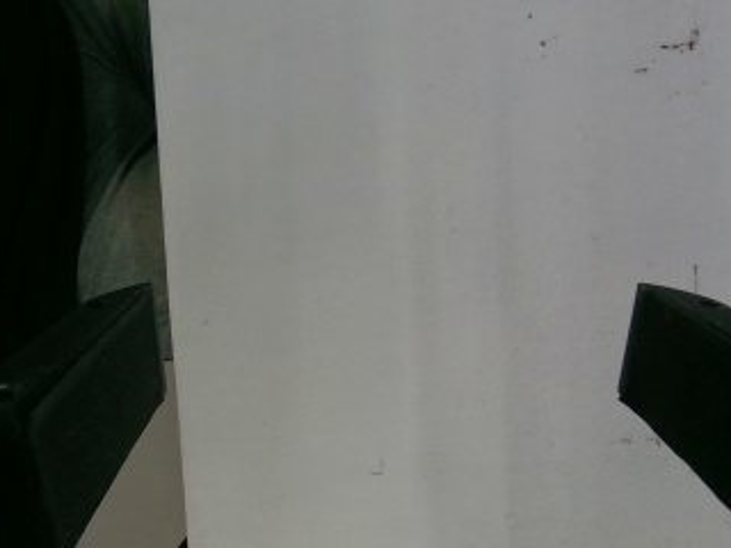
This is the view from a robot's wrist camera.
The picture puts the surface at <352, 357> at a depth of 9.1 inches.
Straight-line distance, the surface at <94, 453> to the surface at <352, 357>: 6.5 inches.
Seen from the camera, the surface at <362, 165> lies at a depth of 9.1 inches.
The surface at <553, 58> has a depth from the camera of 8.5 inches.
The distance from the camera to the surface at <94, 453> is 2.7 inches.
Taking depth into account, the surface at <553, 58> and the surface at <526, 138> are 1.4 inches apart.
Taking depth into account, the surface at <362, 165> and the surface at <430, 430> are 4.9 inches apart.
